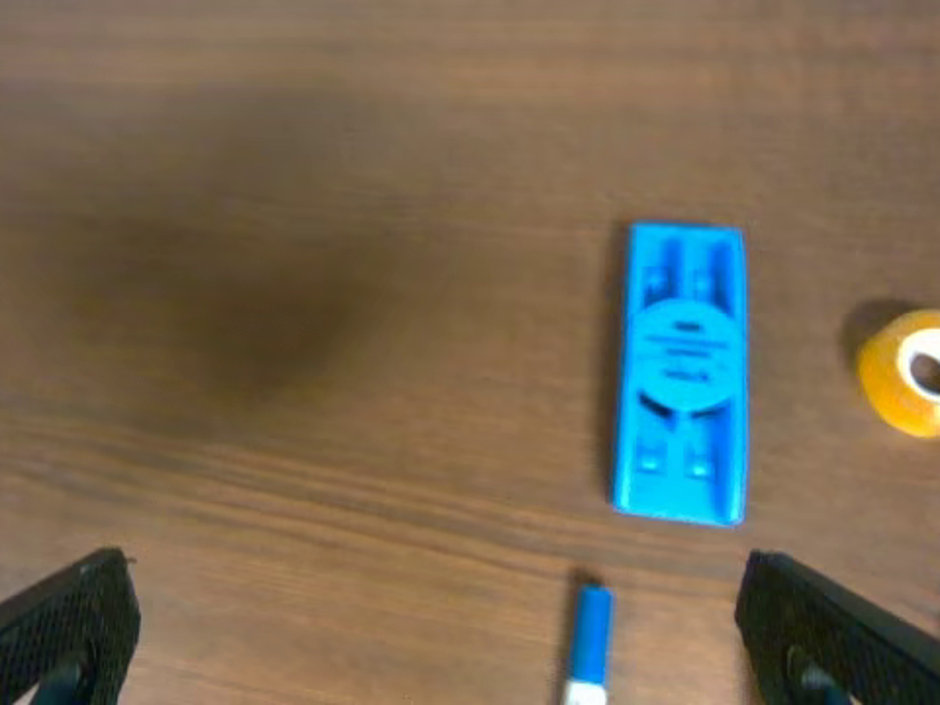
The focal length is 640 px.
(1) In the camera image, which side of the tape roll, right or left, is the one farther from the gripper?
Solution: Right
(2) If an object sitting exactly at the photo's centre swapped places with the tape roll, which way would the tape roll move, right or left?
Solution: Left
